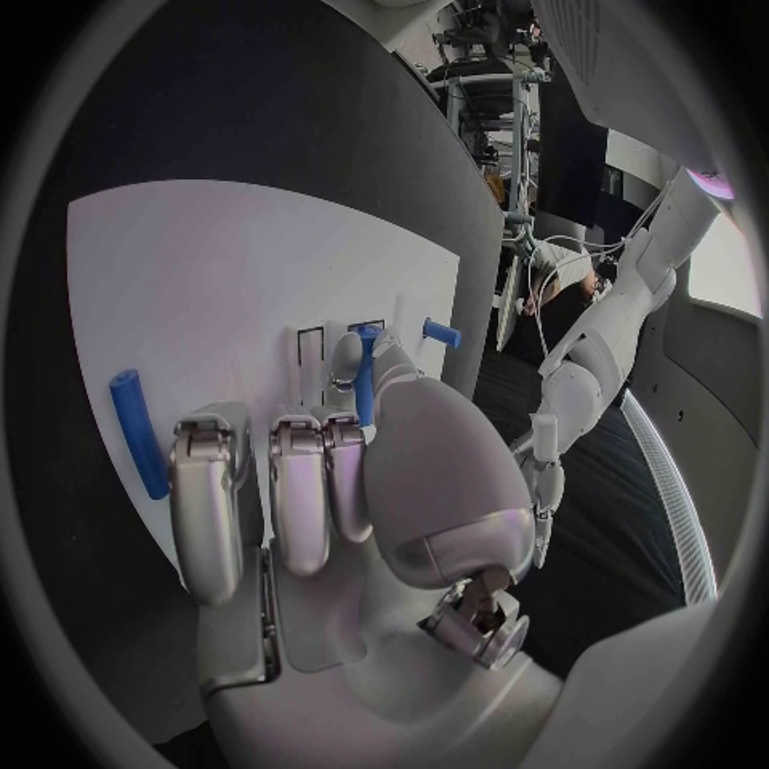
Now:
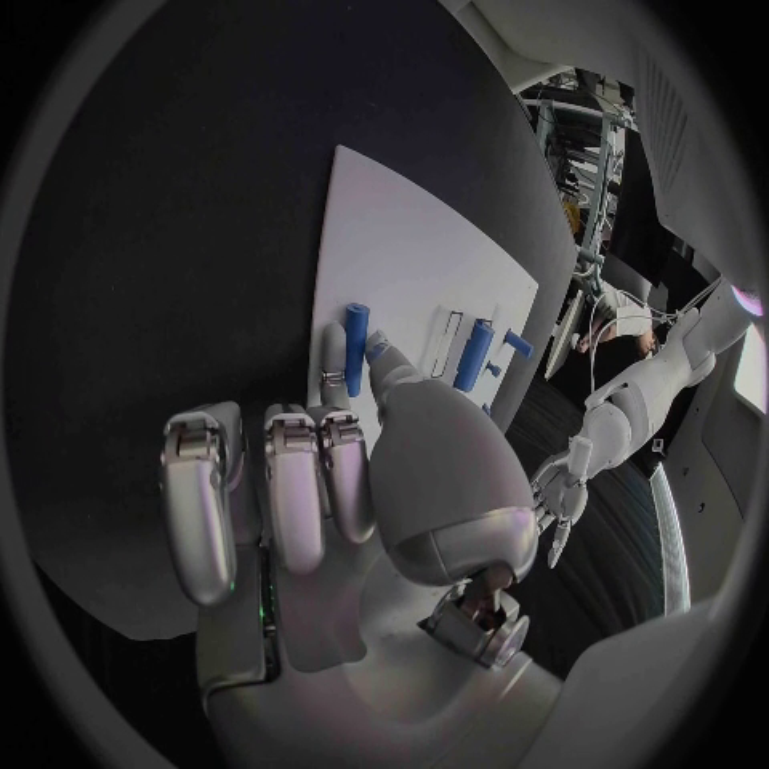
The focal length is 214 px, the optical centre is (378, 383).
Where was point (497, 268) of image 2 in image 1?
[384, 249]
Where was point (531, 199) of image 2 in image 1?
[421, 155]
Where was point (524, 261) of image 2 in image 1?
[431, 233]
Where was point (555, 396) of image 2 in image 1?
[512, 364]
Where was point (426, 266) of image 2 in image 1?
[243, 285]
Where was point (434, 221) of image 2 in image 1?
[240, 219]
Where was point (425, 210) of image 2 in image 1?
[217, 211]
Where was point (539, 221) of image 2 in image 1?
[441, 182]
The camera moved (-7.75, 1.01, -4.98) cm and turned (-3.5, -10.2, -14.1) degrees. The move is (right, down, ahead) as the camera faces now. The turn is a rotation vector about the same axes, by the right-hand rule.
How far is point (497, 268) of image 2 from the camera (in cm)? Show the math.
Match in image 1: (384, 249)
Lens distortion: too large to triangulate
Estimated depth ≈ 20.9 cm
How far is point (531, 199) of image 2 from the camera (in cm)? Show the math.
Match in image 1: (421, 155)
Lens distortion: too large to triangulate
Estimated depth ≈ 19.9 cm
